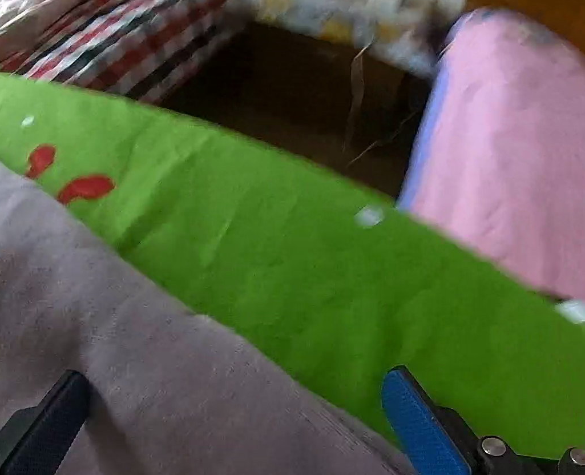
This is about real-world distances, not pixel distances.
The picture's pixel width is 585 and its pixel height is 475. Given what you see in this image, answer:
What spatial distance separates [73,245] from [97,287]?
25 mm

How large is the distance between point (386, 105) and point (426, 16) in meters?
0.29

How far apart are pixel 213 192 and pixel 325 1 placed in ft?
2.79

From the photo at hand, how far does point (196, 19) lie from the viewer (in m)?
0.73

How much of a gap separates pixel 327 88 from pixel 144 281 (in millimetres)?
934

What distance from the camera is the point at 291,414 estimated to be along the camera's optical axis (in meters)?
0.10

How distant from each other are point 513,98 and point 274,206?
467 mm

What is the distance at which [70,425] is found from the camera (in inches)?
3.00

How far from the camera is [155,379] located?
0.10 m

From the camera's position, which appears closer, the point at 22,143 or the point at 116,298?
the point at 116,298

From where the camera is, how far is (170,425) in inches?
3.55

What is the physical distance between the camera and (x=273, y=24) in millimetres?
820

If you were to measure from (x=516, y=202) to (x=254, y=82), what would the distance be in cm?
89.1

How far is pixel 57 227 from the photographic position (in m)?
0.12

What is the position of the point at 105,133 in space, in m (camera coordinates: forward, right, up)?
(0.159, -0.094, 0.056)

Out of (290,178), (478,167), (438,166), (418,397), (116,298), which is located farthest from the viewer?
(438,166)

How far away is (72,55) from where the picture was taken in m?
0.55

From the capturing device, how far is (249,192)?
14.7 cm

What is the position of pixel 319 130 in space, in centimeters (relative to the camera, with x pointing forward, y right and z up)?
(102.3, 8.8, 31.9)

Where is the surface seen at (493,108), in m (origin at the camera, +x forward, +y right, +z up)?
(0.415, 0.286, 0.185)

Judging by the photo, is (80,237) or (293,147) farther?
(293,147)

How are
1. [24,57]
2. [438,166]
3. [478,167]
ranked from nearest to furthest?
[478,167]
[438,166]
[24,57]

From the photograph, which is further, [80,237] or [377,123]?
[377,123]
